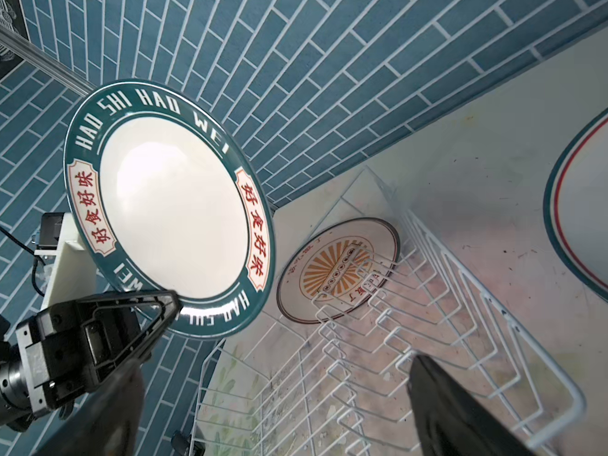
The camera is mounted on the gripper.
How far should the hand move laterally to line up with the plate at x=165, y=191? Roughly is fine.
left: 8 centimeters

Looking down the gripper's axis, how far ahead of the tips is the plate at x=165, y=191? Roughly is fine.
16 centimeters

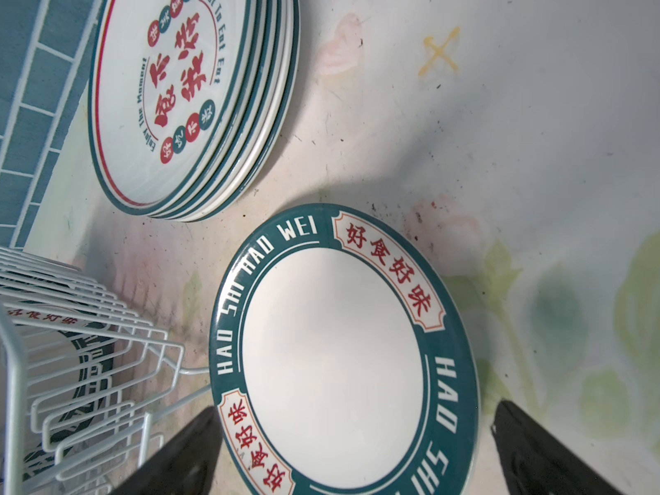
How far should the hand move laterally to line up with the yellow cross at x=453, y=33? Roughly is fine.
right: 5 centimeters

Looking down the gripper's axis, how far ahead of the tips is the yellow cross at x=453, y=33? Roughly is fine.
11 centimeters

